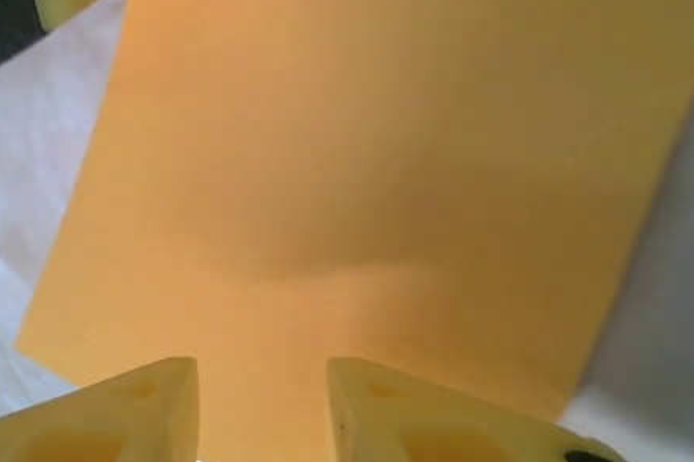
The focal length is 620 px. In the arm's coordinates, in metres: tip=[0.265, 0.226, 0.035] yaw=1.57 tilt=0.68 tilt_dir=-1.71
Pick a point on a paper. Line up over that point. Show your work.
Paper: at (409, 73)
Spot straight below the gripper: (350, 309)
Error right in the image ~ 0.008 m
Error up in the image ~ 0.044 m
Image right, in the arm's axes = (cos(yaw), sin(yaw)) = (cos(1.57), sin(1.57)) = (0.001, 1.000)
Image up, in the arm's axes = (-sin(yaw), cos(yaw)) = (-1.000, 0.001)
Move = error right * image right + error up * image up = 0.008 * (0.001, 1.000) + 0.044 * (-1.000, 0.001) = (-0.044, 0.008) m
New position = tip + move = (0.265, 0.226) + (-0.044, 0.008) = (0.221, 0.234) m
Length of the move = sqrt((-0.044)**2 + 0.008**2) = 0.045 m
Lined up to begin with (within 0.02 m)? 0.045 >= 0.02, so no
